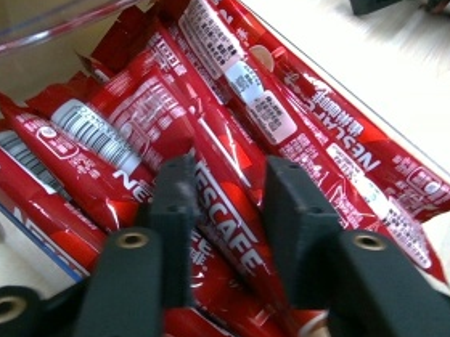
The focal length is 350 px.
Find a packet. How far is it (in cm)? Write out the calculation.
Location: (47, 214)
Endpoints: (5, 207), (34, 177)
Apparent span = sqrt((34 - 5)**2 + (207 - 177)**2) = 42 px
Physical span ~ 1.2 cm
Depth = focal length * physical span / apparent span = 350 * 1.2 / 42 = 10.0 cm
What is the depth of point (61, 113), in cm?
10.9
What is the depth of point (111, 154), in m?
0.104
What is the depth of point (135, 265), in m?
0.061
